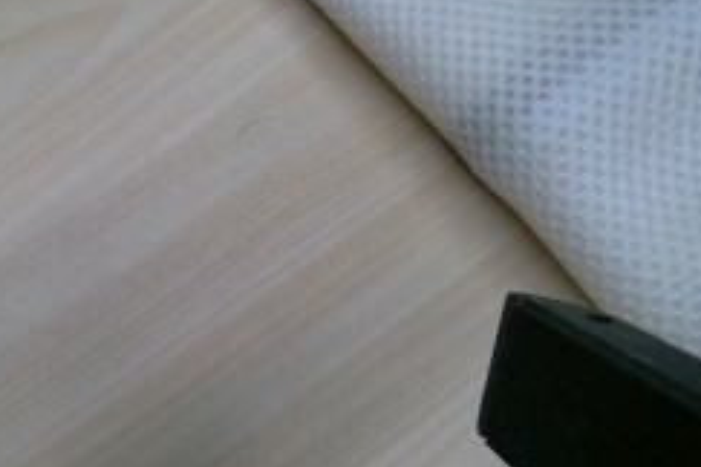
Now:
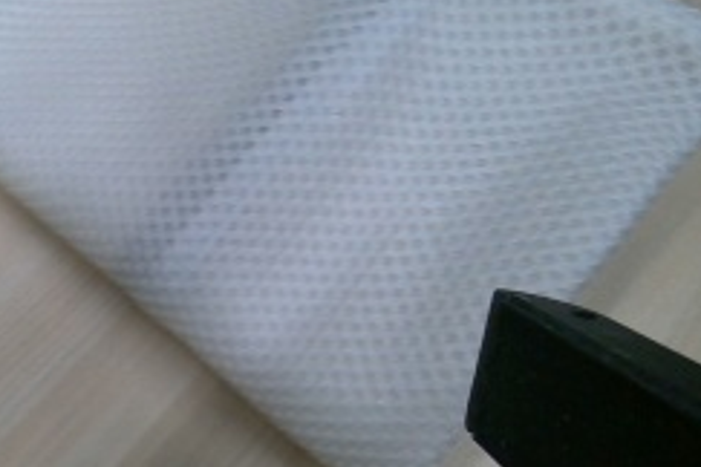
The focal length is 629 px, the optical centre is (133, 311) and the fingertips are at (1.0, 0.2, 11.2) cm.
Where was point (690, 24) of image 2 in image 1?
out of view
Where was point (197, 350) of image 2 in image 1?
[529, 220]
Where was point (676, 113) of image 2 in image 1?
out of view
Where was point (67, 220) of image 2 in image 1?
[409, 68]
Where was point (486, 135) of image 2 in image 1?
out of view
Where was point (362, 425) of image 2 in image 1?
out of view
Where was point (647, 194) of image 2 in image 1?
out of view
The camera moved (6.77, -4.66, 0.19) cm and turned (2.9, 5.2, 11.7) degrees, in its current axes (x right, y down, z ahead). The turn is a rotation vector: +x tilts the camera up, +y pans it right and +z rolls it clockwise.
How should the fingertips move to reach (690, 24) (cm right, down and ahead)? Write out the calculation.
Match in image 1: out of view, so can't triangulate
Estimated depth ≈ 18.0 cm
Right of the camera ≈ 16.1 cm
Down from the camera ≈ -8.3 cm
From the fingertips = (right, down, depth) − fingertips = (16.1, -8.3, 18.0) − (1.0, 0.2, 11.2) = (15.1, -8.5, 6.8) cm
Between the fingers? no
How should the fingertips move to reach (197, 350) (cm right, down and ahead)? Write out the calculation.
Match in image 1: (529, 220)
Lens distortion: small
Without the rotation = (529, 220) rotated by (-2.9, -5.2, -11.7) degrees = (429, 188)
Parallax in x = 429 − 197 = 232 px
Pixels from centre = 429 − 133 = 296 px
Depth = (focal length × move right − pixels from centre × move ahead) ÷ parallax = (629 × 6.77 − 296 × 0.19) ÷ 232 = (4258.33 − 56.24) ÷ 232 = 4202.09 ÷ 232 = 18.1 cm
Right of the camera = (x − centre x) × depth ÷ focal length = (197 − 133) × 18.1 ÷ 629 = 1.8 cm
Down from the camera = (y − centre y) × depth ÷ focal length = (350 − 311) × 18.1 ÷ 629 = 1.1 cm
From the fingertips = (right, down, depth) − fingertips = (1.8, 1.1, 18.1) − (1.0, 0.2, 11.2) = (0.8, 0.9, 6.9) cm
Between the fingers? no
